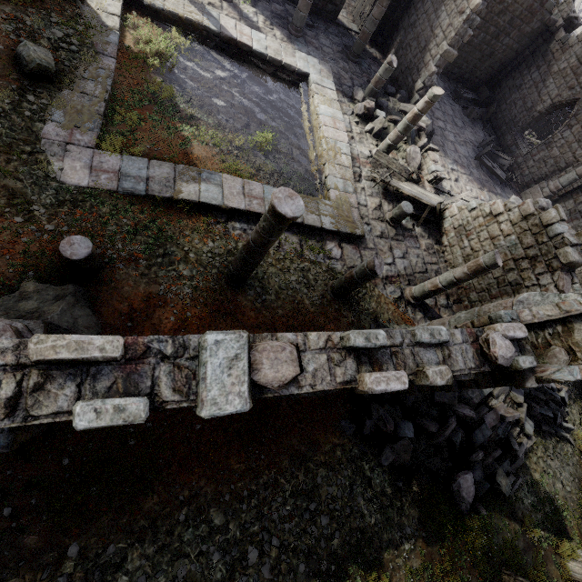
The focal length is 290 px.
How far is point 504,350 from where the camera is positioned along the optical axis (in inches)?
181

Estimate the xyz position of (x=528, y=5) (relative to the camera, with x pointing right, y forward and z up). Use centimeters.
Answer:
(1371, 1678, 1644)

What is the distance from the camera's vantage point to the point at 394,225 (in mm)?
12180

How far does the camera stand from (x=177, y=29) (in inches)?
435

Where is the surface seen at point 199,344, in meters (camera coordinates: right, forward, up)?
(-0.95, 3.03, -0.55)

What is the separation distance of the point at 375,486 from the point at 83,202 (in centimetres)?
1032

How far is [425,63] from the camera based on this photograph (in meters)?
14.8

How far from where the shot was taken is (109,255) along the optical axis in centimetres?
695

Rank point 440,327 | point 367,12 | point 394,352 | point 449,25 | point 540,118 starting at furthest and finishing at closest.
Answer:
point 540,118 > point 367,12 > point 449,25 > point 440,327 > point 394,352

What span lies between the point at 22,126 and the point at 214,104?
19.9 ft

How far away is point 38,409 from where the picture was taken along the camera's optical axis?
2418 millimetres

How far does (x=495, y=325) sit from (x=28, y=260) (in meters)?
9.19

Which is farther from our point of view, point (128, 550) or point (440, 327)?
point (128, 550)

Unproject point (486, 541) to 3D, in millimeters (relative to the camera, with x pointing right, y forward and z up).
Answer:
(5514, 8188, -7049)

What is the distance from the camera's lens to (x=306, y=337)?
11.9 feet

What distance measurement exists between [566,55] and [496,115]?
4106 millimetres

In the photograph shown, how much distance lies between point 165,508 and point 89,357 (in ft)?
15.3

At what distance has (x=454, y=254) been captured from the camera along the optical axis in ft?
41.6

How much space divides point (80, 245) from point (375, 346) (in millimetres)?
5885

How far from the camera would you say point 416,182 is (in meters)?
13.5

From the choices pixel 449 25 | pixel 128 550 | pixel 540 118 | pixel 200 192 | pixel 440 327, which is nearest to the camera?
pixel 440 327

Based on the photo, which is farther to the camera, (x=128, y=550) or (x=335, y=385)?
(x=128, y=550)

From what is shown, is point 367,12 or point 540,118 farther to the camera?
point 540,118
